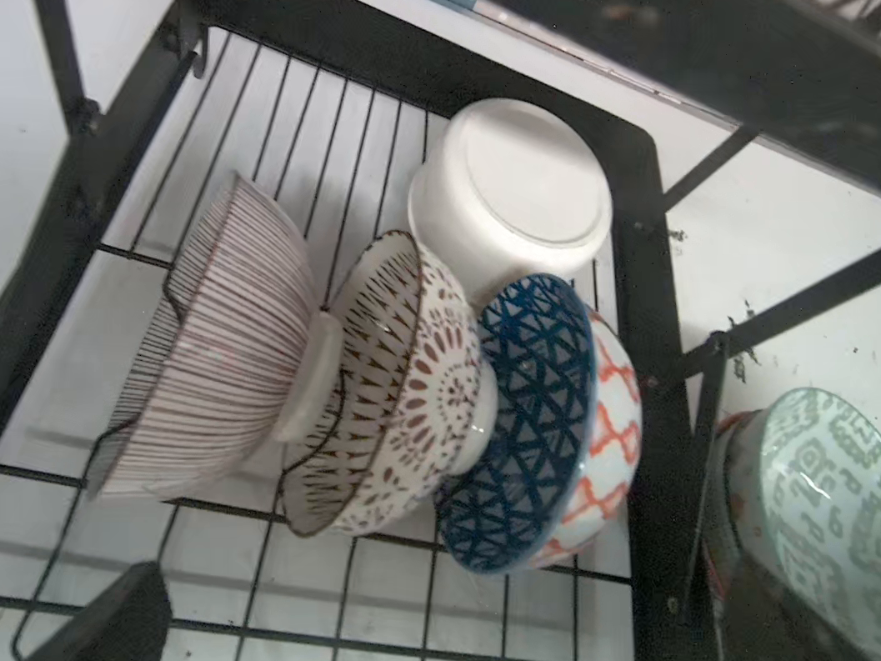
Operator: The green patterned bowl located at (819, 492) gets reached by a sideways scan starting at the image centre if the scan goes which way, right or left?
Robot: right
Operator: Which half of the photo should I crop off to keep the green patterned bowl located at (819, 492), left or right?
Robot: left
